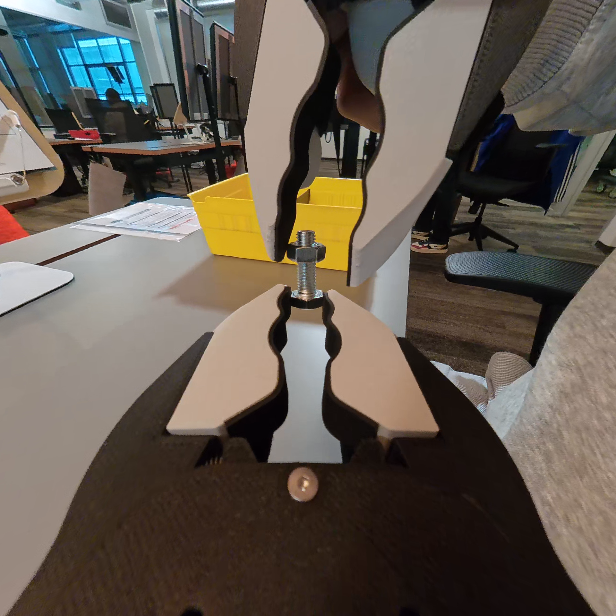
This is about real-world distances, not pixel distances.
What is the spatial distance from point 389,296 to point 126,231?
565 millimetres

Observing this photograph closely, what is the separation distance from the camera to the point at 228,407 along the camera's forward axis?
69mm

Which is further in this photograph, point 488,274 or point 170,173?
point 170,173

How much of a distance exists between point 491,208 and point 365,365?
402.4 centimetres

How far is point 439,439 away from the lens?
0.201 feet

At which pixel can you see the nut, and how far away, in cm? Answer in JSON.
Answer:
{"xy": [306, 253], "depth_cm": 12.1}

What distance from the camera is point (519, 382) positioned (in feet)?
0.803

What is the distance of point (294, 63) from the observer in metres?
0.091

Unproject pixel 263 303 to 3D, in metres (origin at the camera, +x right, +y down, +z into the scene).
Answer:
(-0.019, -0.002, 0.112)

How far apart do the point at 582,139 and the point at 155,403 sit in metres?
2.700

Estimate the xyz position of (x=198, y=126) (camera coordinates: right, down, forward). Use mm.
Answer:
(-1056, -1754, 2499)

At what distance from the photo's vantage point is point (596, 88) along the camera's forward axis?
0.566 ft

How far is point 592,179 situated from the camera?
13.335 feet

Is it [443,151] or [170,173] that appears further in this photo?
[170,173]

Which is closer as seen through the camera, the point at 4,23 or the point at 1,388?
the point at 1,388

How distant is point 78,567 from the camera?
0.041 meters

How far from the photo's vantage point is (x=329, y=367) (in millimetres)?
81

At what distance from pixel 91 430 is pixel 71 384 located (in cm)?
6.5
